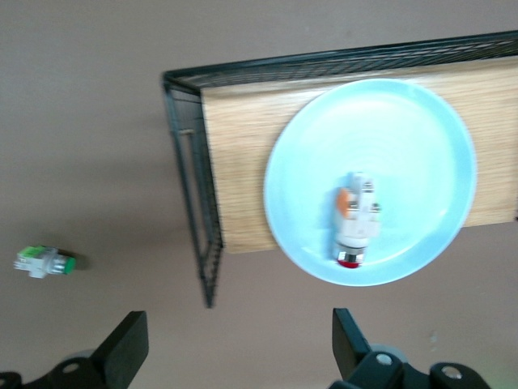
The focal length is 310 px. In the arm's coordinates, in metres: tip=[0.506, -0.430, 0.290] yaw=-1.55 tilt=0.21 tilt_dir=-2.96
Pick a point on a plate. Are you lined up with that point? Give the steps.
Plate: pixel (391, 130)
Spot straight below the gripper: (245, 222)
Error right in the picture: about 0.131 m
Error up in the picture: about 0.081 m
Picture right, in the arm's axes = (cos(yaw), sin(yaw)) = (cos(-1.55), sin(-1.55)) = (0.021, -1.000)
Picture up, in the arm's axes = (-sin(yaw), cos(yaw)) = (1.000, 0.021)
Move = error right * picture right + error up * picture up = 0.131 * (0.021, -1.000) + 0.081 * (1.000, 0.021) = (0.084, -0.129) m
New position = tip + move = (0.506, -0.430) + (0.084, -0.129) = (0.590, -0.559) m
Distance to move = sqrt(0.084^2 + (-0.129)^2) = 0.154 m
Lined up (within 0.02 m)? 0.154 >= 0.02, so no
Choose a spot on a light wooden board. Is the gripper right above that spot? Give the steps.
Light wooden board: pixel (247, 117)
Spot straight below the gripper: (245, 222)
Error right in the picture: about 0.005 m
Error up in the picture: about 0.095 m
Picture right, in the arm's axes = (cos(yaw), sin(yaw)) = (cos(-1.55), sin(-1.55)) = (0.021, -1.000)
Picture up, in the arm's axes = (-sin(yaw), cos(yaw)) = (1.000, 0.021)
Move = error right * picture right + error up * picture up = 0.005 * (0.021, -1.000) + 0.095 * (1.000, 0.021) = (0.095, -0.003) m
New position = tip + move = (0.506, -0.430) + (0.095, -0.003) = (0.601, -0.433) m
Distance to move = sqrt(0.095^2 + (-0.003)^2) = 0.095 m
Lined up (within 0.02 m)? 0.095 >= 0.02, so no
